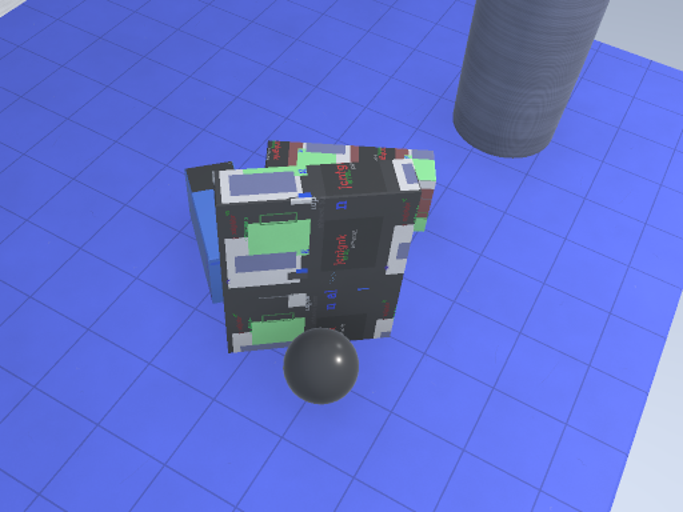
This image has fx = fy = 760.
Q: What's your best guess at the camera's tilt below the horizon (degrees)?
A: 51
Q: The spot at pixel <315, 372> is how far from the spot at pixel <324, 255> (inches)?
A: 2.5
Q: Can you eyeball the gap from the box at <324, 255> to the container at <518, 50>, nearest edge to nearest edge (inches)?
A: 6.5
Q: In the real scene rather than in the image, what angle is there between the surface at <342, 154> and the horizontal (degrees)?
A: 0
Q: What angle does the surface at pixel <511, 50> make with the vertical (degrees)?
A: 1
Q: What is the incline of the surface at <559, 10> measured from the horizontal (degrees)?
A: 90
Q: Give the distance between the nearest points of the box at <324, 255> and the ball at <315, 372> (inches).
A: 0.2
